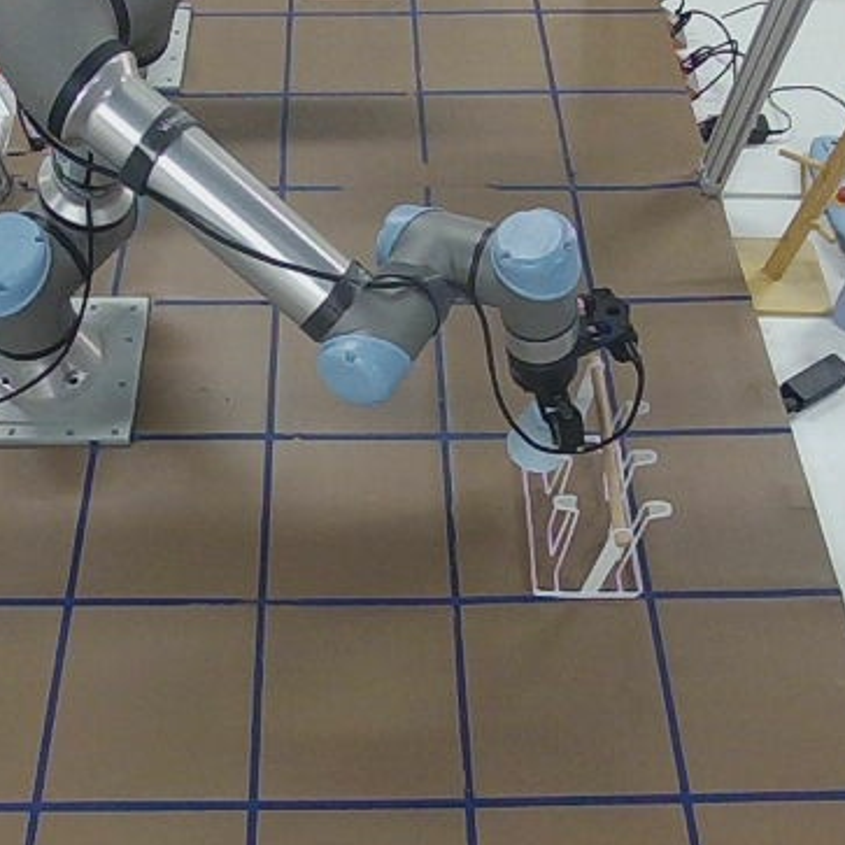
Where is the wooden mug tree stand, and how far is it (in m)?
(792, 273), 1.400 m
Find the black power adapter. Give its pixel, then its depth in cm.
(813, 382), 128.3 cm
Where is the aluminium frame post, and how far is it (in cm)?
(785, 15), 114.2 cm
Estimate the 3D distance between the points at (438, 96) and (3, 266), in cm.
87.7
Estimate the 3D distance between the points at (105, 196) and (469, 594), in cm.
65.7
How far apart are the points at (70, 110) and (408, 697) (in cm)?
69.6
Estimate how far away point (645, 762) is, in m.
0.963
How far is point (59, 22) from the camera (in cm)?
67.3
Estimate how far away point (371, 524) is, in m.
1.115
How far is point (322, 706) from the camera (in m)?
0.999
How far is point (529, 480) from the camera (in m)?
1.137
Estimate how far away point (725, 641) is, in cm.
103.0
